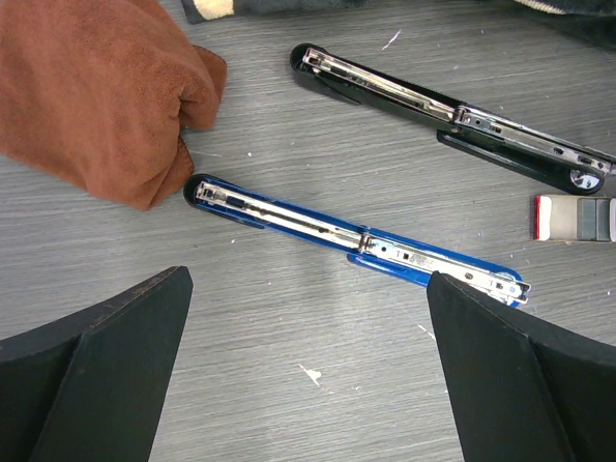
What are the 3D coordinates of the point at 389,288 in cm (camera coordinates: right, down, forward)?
(6.8, 4.8, 33.9)

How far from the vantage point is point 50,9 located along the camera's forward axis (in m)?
0.26

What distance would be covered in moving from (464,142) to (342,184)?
110 millimetres

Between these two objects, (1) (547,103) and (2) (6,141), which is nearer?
(2) (6,141)

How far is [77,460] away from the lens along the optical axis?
3.21 inches

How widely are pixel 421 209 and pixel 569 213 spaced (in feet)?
0.44

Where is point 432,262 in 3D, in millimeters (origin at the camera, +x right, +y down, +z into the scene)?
(97, 25, 317)

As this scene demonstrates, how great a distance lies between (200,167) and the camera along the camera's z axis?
334 millimetres

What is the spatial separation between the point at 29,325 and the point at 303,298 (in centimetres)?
21.7

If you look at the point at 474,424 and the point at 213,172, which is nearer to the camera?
the point at 474,424

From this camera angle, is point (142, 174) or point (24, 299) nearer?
point (142, 174)

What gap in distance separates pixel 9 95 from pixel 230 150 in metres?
0.15

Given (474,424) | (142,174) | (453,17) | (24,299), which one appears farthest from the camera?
(453,17)

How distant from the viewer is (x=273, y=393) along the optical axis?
328 mm

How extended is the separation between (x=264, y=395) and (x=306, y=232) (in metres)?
0.14

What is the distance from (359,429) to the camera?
33.1cm

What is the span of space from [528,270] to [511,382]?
298 millimetres

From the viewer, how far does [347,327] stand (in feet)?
1.10

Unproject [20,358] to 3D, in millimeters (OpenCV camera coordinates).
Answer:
(-46, 21, 66)

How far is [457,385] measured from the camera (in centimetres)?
11.9

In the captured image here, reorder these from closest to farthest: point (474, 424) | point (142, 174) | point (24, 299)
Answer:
1. point (474, 424)
2. point (142, 174)
3. point (24, 299)

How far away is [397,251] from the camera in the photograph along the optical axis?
12.41 inches

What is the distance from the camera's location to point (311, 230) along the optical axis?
0.32 metres
